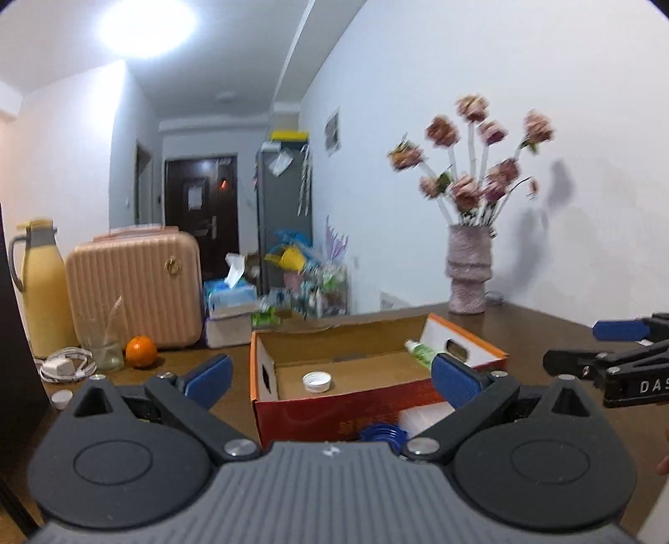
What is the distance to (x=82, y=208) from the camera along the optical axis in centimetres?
203.2

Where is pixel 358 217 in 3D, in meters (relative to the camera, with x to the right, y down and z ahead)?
(0.163, -0.412, 2.061)

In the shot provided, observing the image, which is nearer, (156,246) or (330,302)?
(156,246)

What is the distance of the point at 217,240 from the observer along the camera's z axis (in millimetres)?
4548

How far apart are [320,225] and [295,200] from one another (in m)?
0.442

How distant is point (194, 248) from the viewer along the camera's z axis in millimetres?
577

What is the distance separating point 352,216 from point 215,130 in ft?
11.177

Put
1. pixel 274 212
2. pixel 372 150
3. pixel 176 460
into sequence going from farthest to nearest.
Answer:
pixel 274 212 > pixel 372 150 > pixel 176 460

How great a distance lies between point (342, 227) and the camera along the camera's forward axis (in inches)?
93.21

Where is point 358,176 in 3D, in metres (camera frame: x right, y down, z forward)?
(0.166, -0.674, 1.985)

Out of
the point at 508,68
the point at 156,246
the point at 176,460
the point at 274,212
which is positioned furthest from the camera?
the point at 274,212

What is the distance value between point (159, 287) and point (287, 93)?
3.413 metres

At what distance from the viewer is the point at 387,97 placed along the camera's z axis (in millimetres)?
1488

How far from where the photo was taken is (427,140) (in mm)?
1223

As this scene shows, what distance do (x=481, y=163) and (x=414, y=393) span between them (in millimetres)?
894

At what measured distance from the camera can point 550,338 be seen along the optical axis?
560 mm

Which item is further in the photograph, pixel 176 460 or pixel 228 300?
pixel 228 300

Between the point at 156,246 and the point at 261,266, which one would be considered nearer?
the point at 156,246

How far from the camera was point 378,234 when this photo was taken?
1799mm

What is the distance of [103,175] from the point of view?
2.071m

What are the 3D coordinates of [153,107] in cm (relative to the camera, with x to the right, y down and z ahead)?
(-243.4, -230.9, 323.2)

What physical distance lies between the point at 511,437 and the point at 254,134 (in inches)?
200.50

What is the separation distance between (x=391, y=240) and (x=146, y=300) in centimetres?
133.1
